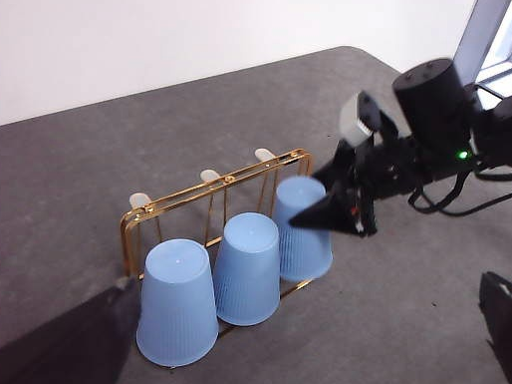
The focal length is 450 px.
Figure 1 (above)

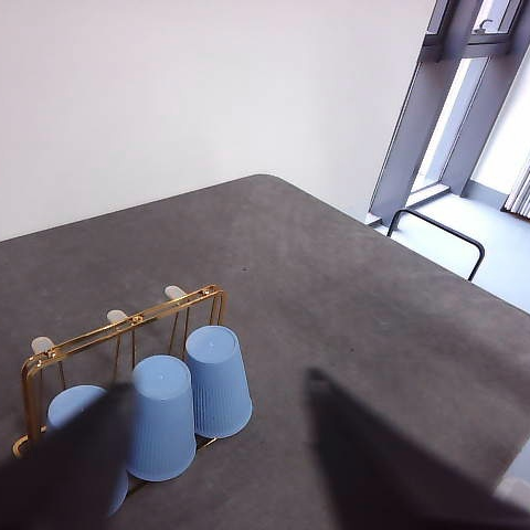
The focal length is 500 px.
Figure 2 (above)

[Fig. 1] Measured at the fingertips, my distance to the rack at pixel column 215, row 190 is 36.3 cm.
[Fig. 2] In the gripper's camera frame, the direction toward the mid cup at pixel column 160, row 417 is down.
